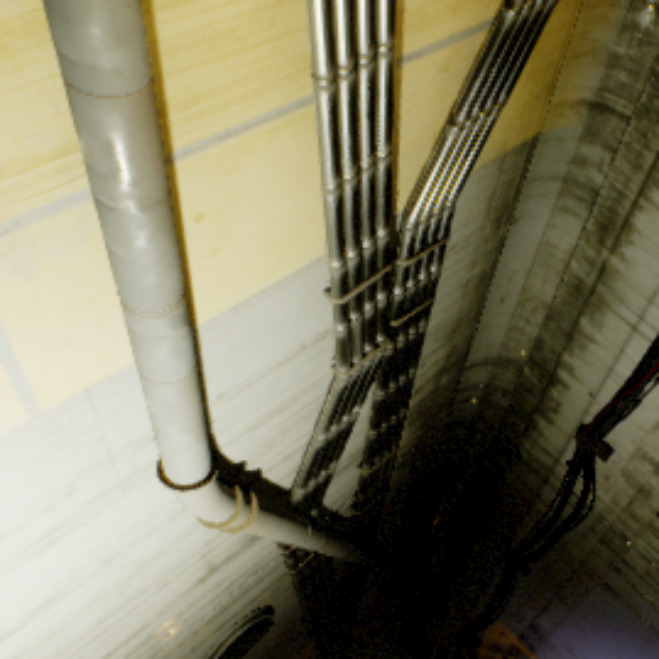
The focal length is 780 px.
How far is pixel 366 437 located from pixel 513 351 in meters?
1.70

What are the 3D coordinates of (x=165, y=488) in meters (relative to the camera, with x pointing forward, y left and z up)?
(4.95, 0.94, -0.98)

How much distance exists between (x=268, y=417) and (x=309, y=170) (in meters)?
1.95

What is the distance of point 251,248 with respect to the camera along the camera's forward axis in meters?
3.97

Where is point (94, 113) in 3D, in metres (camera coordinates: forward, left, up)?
(2.62, 0.67, 0.63)

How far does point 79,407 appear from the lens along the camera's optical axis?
12.8ft

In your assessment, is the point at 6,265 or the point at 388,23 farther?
the point at 388,23

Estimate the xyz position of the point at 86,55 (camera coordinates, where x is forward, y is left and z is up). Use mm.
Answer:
(2462, 642, 753)

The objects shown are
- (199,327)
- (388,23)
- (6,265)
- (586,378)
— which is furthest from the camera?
(586,378)

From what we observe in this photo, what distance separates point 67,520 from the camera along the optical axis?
175 inches

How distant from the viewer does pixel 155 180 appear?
113 inches

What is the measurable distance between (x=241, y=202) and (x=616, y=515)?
17.8 ft

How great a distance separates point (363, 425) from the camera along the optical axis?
6.56 meters

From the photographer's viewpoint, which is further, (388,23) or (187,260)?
(187,260)

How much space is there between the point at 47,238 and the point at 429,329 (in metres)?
3.55

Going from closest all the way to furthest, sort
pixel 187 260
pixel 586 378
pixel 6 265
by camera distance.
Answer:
1. pixel 6 265
2. pixel 187 260
3. pixel 586 378

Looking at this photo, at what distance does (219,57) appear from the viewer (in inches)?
122

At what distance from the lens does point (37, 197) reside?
299 centimetres

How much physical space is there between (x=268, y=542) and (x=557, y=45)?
14.8 feet

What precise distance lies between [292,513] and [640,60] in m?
4.14

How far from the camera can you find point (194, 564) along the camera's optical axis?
6.02 metres

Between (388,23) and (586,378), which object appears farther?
(586,378)

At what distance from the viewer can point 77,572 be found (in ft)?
16.0
